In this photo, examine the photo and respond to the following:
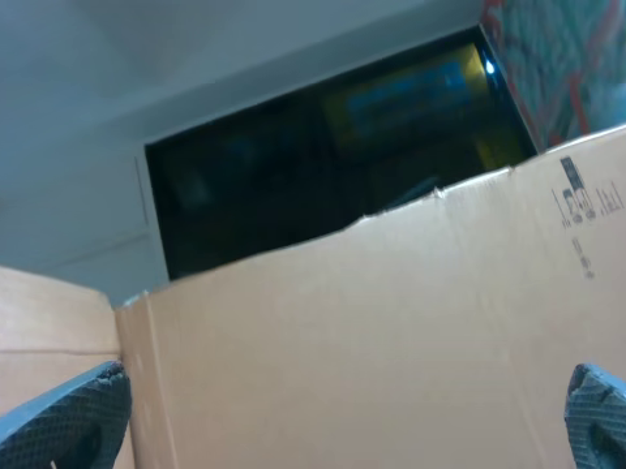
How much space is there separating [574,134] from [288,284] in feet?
5.828

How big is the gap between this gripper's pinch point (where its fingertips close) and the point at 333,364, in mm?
734

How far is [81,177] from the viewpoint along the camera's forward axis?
3165 millimetres

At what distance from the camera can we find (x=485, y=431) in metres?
0.709

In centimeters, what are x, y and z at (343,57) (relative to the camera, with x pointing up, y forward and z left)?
(119.3, 285.0, -20.9)

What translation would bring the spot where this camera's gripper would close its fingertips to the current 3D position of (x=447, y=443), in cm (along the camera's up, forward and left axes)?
(-33.2, 62.6, -23.0)

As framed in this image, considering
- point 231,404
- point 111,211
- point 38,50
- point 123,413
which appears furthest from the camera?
point 111,211

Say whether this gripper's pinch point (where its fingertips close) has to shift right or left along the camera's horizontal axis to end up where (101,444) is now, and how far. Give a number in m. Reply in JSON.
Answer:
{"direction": "left", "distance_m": 0.048}

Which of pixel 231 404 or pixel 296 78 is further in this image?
pixel 296 78

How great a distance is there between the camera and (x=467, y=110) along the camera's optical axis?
2.651 meters

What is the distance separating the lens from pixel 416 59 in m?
2.809

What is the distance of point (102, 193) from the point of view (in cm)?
309.5

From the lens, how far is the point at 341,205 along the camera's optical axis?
2697 millimetres

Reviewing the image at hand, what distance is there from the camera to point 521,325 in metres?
0.729

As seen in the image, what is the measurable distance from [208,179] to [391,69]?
1.451 m

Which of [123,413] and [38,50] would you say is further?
[38,50]

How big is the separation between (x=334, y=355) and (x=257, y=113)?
96.82 inches

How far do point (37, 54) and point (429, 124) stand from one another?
2.398m

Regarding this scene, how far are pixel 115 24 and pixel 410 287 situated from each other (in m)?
2.526

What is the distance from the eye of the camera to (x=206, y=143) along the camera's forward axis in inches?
118.46

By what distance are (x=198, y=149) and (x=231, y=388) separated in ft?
7.980

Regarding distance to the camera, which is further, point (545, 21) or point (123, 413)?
point (545, 21)

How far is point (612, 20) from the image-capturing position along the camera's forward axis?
1480 mm

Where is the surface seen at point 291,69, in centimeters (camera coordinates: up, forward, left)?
(111.2, 286.9, 14.2)

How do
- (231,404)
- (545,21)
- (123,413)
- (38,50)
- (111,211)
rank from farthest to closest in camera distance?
1. (111,211)
2. (38,50)
3. (545,21)
4. (231,404)
5. (123,413)

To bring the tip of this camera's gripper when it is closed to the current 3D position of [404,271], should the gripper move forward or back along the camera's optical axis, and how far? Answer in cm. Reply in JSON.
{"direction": "forward", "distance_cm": 70.2}

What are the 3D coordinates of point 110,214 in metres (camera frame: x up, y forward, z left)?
(0.141, 3.039, 1.406)
